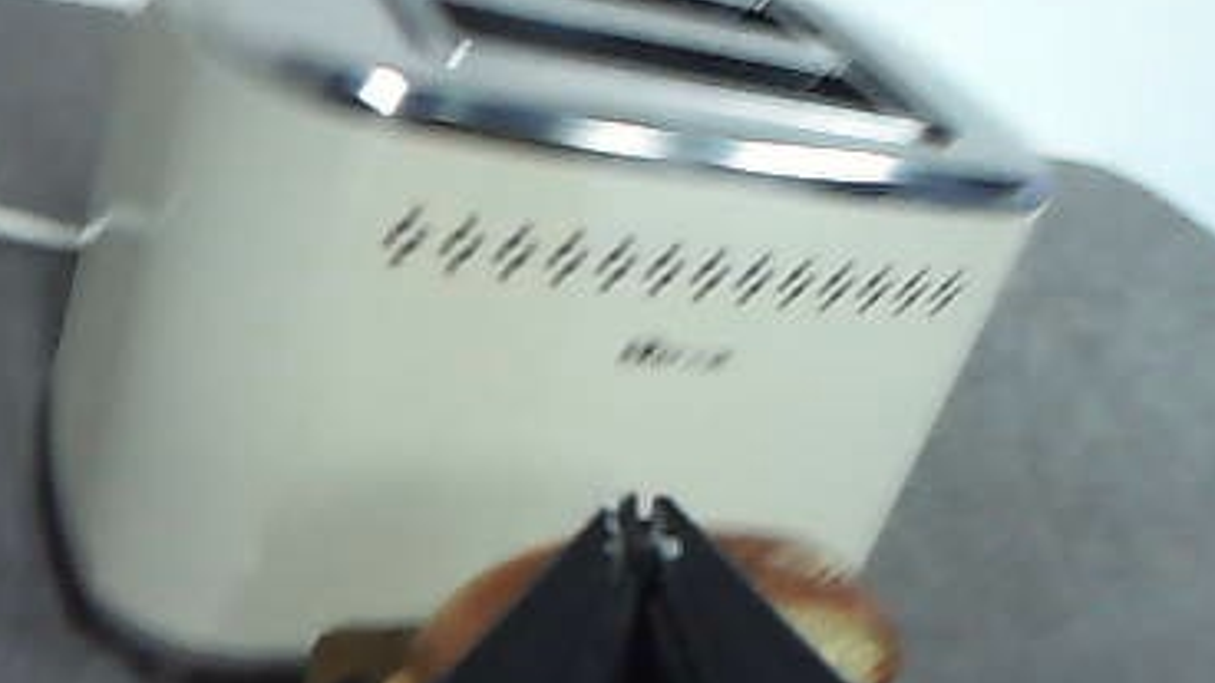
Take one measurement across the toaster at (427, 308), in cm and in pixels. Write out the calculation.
True size ≈ 23.7 cm
Endpoints: (95, 237), (931, 418)
Size in pixels = √((931 − 95)² + (418 − 237)²) = 855 px
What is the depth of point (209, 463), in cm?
35.7
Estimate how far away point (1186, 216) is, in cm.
113.0
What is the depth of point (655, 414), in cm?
38.7
